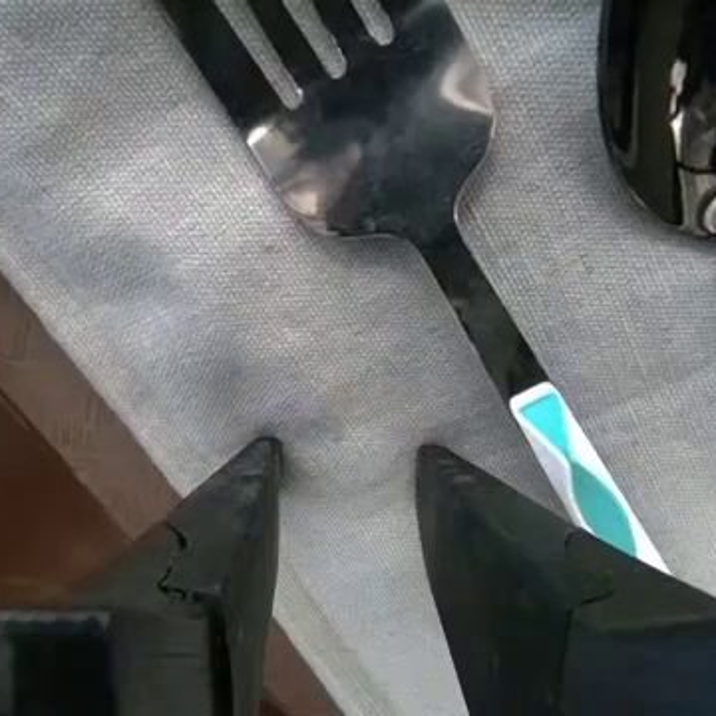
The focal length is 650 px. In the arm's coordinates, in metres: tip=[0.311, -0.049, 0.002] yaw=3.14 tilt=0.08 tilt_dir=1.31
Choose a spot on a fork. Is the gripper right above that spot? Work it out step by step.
Fork: at (384, 138)
Spot straight below the gripper: (358, 476)
Offset right in the picture: about 0.001 m
Offset up in the picture: about 0.055 m
Picture right, in the arm's axes = (cos(yaw), sin(yaw)) = (cos(3.14), sin(3.14)) = (-1.000, 0.002)
Picture up, in the arm's axes = (-sin(yaw), cos(yaw)) = (-0.002, -1.000)
Move = offset right * picture right + offset up * picture up = 0.001 * (-1.000, 0.002) + 0.055 * (-0.002, -1.000) = (-0.001, -0.055) m
Target = tip + move = (0.311, -0.049) + (-0.001, -0.055) = (0.310, -0.104) m
Length of the move = sqrt((-0.001)^2 + (-0.055)^2) = 0.055 m
Lined up (within 0.02 m)? 0.055 >= 0.02, so no
